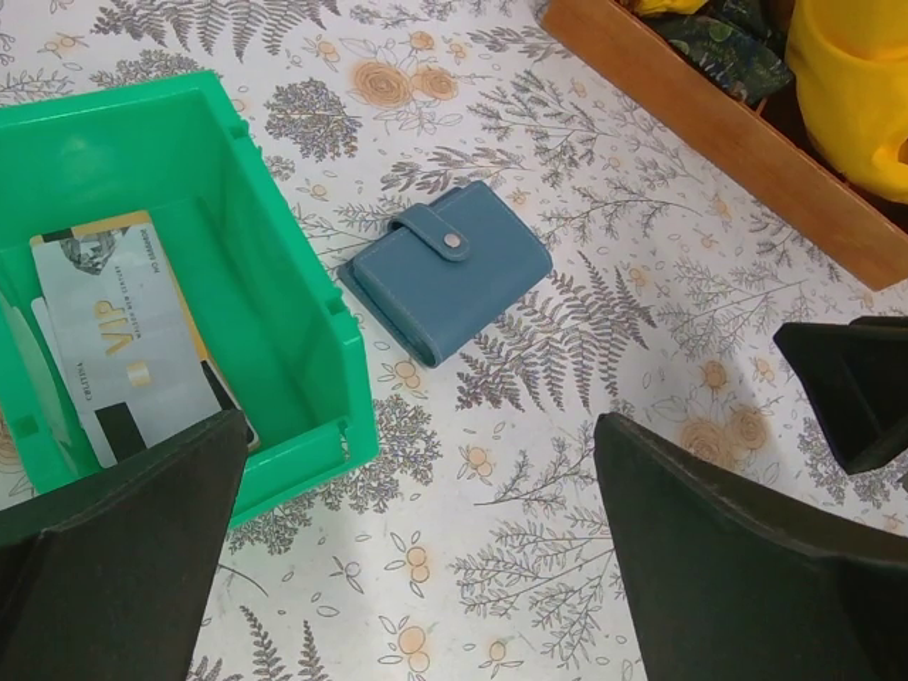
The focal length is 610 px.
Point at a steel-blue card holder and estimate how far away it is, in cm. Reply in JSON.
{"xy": [458, 261], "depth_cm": 33.7}
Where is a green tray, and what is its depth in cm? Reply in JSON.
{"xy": [23, 170], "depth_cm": 25.1}
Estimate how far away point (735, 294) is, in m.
0.433
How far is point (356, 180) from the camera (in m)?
0.366
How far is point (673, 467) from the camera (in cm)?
10.5
